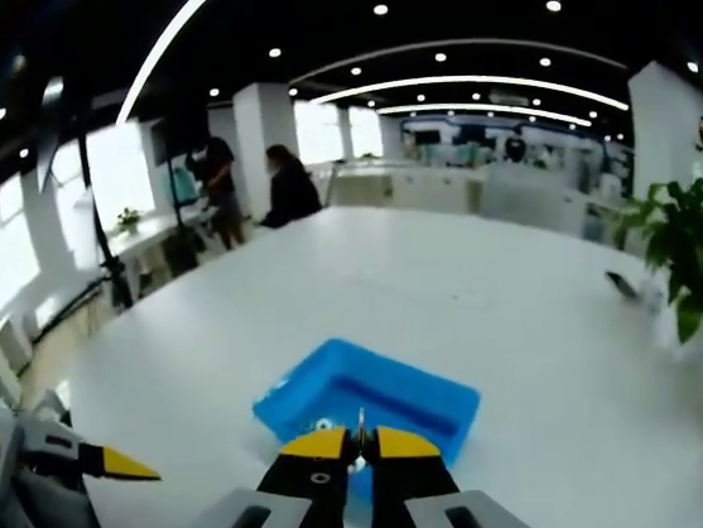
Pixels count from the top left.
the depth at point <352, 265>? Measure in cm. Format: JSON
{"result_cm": 58.3}
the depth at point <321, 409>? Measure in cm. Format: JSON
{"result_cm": 25.2}
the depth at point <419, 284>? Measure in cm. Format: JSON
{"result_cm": 47.8}
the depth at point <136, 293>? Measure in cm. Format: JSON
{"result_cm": 143.9}
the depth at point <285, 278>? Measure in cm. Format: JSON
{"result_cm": 56.1}
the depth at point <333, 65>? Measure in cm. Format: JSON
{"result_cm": 312.1}
